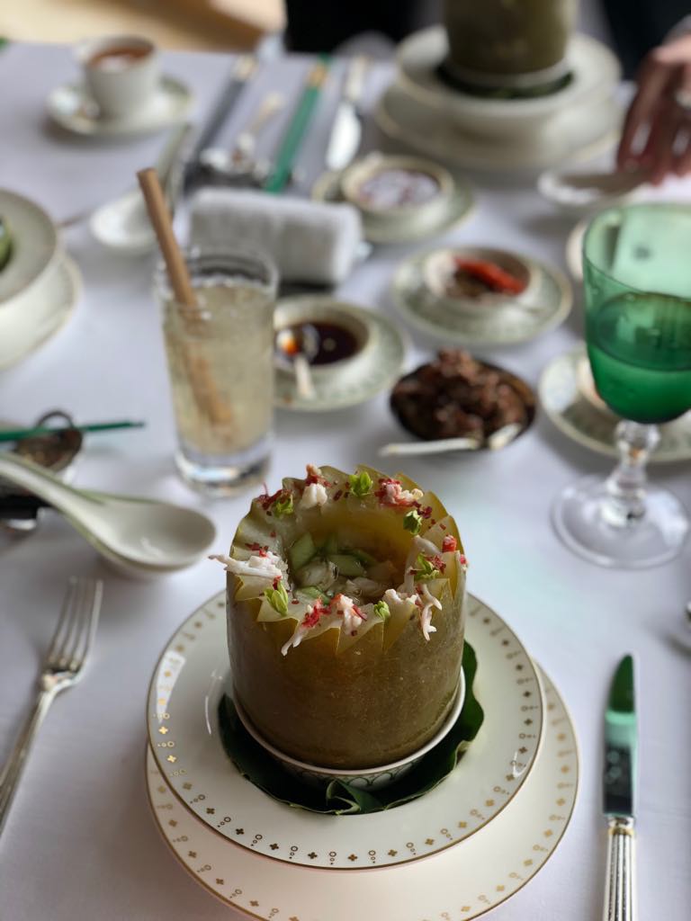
What is the depth value of the spot at 397,516? (Unit: cm)
Answer:
~64.4 centimeters.
From the camera, how far is the tall drinking glass at pixel 221,369? (Unit: cm)
Answer:
~82.4 centimeters.
How far is the tall drinking glass at pixel 221,369 from the wooden stir stick at pixel 184,299? (Unit: cm)
Answer:
~4.2 centimeters.
Is the distance from the camera to the spot at 337,648 smaller than the distance from the camera to the wooden stir stick at pixel 184,299? Return a boolean.
Answer:
True
Based on this photo, what's the distance between the spot at 397,516 and the spot at 114,295? (Unit: cm)
Answer:
~40.4 centimeters.
Which is the closer of the two, the spot at 114,295 or the spot at 206,499?
Answer:
The spot at 206,499.
